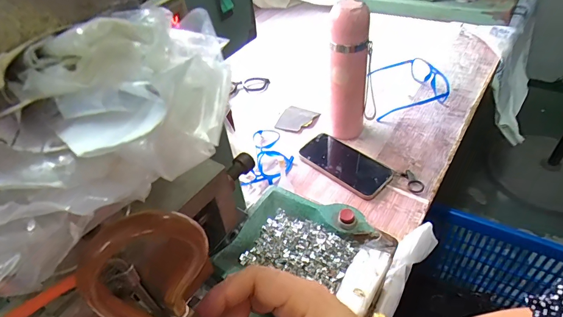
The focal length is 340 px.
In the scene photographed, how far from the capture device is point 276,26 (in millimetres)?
1177

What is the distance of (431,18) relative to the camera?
995 mm

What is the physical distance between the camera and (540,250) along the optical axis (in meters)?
0.843

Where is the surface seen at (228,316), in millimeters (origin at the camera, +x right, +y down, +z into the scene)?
(-34, 103, 225)

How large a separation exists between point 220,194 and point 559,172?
5.530 ft

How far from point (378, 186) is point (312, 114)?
23.4 centimetres

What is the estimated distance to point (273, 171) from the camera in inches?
23.58

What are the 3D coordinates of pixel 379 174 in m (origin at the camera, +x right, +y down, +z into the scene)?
(0.162, 0.027, 0.572)

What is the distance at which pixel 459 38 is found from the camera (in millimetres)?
927

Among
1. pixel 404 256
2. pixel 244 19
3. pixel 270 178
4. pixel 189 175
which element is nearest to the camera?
pixel 189 175

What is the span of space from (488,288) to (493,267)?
0.360 feet

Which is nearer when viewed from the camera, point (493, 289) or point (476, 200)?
point (493, 289)

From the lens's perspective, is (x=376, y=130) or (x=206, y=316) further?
(x=376, y=130)

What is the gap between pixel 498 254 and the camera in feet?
3.018

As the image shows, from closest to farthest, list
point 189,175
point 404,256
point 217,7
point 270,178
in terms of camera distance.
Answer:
point 189,175
point 217,7
point 404,256
point 270,178

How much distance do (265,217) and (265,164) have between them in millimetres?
166

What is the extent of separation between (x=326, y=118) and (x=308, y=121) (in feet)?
0.145

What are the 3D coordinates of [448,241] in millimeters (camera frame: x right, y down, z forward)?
(481, 239, 992)

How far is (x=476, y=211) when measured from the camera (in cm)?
142.2

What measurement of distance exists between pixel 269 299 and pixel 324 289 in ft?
0.129

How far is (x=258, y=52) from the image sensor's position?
1237mm

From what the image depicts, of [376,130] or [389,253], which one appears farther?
[376,130]

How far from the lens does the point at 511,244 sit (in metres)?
0.874
